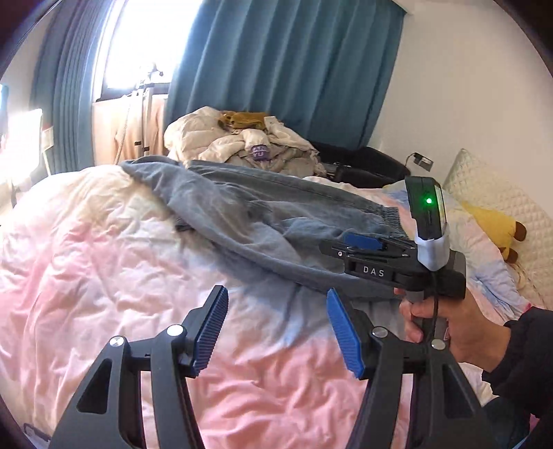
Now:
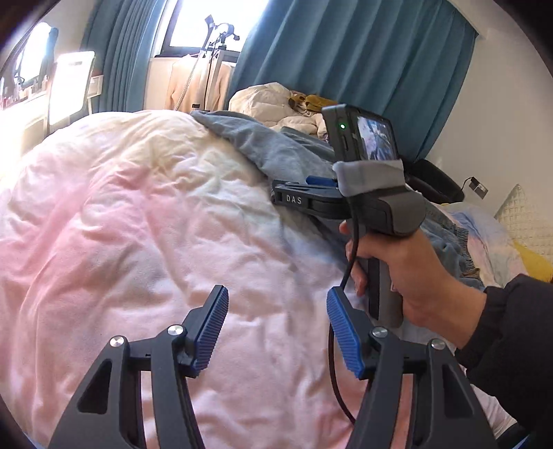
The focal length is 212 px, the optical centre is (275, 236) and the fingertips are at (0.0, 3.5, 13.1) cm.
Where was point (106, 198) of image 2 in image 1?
[65, 251]
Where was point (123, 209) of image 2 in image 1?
[76, 256]
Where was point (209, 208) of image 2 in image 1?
[129, 245]
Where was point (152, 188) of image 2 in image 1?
[93, 238]
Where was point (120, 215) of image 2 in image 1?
[75, 261]
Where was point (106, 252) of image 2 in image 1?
[69, 285]
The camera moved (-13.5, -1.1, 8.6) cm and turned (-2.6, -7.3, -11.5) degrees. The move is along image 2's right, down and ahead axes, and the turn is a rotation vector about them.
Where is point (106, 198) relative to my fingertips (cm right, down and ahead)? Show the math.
Same point in image 1: (65, 251)
Lens distortion: too large to triangulate
Estimated depth ~ 19.4 cm
Right of the camera ~ -20.6 cm
Down from the camera ~ -4.5 cm
From the fingertips = (right, down, depth) - fingertips = (-20.6, -4.5, 19.4) - (0.0, 3.5, 13.1) = (-20.6, -8.0, 6.3) cm
If I closed now, would that point be between the fingertips? no
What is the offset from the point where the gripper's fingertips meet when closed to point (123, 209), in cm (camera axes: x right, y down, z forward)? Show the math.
Same point in image 1: (76, 256)
Lens distortion: too large to triangulate
Estimated depth ~ 19.7 cm
Right of the camera ~ -17.6 cm
Down from the camera ~ -3.1 cm
From the fingertips = (right, down, depth) - fingertips = (-17.6, -3.1, 19.7) - (0.0, 3.5, 13.1) = (-17.6, -6.6, 6.6) cm
If I closed now, would that point be between the fingertips? no
